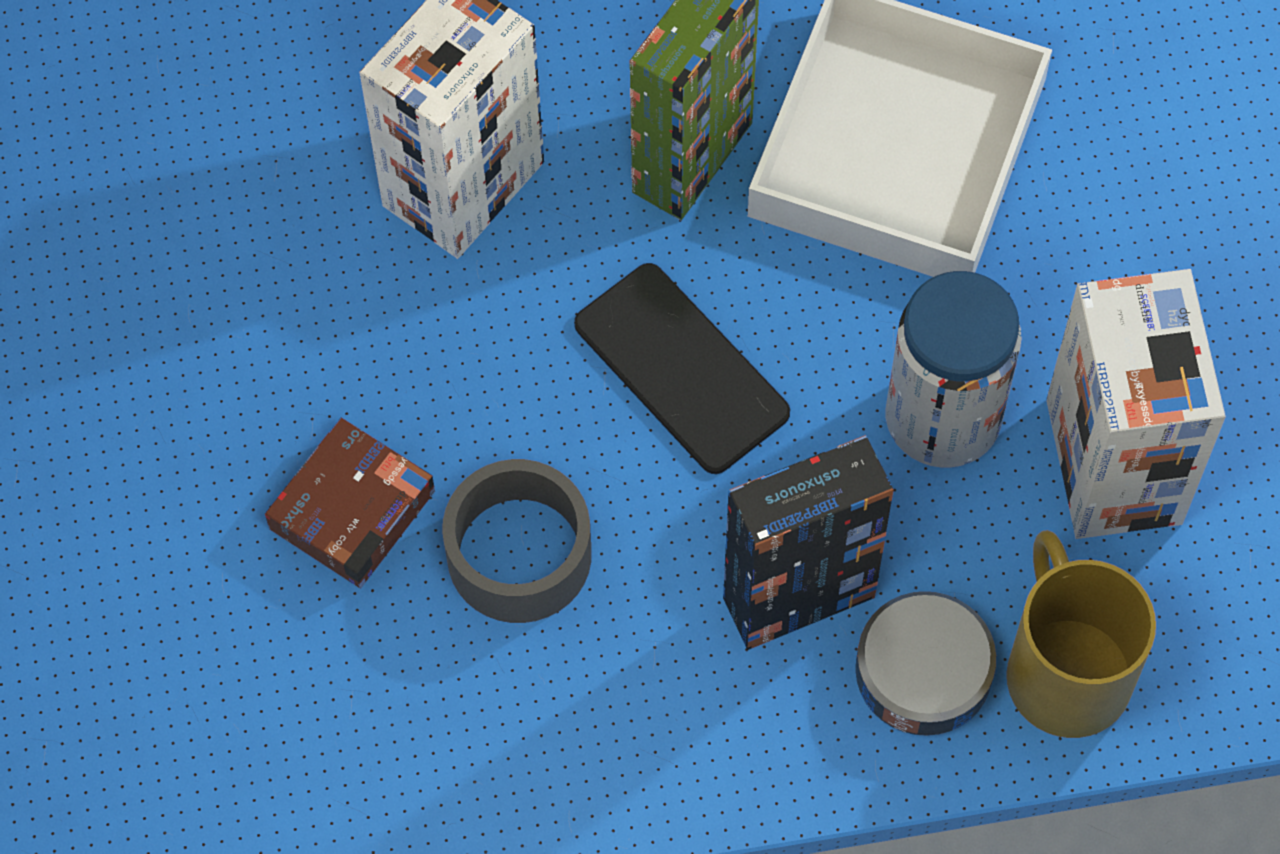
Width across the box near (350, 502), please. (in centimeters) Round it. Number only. 8
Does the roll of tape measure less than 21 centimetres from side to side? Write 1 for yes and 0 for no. 1
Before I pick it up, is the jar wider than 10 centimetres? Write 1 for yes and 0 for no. 0
